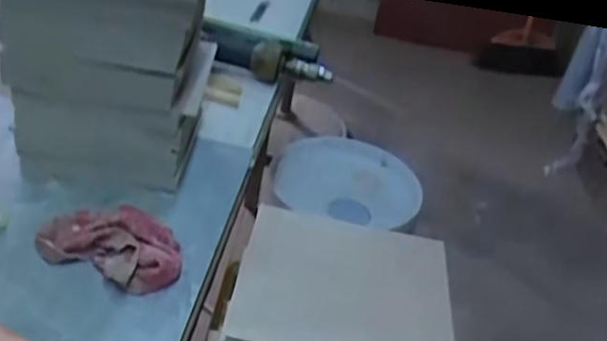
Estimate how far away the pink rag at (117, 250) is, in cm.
62.4
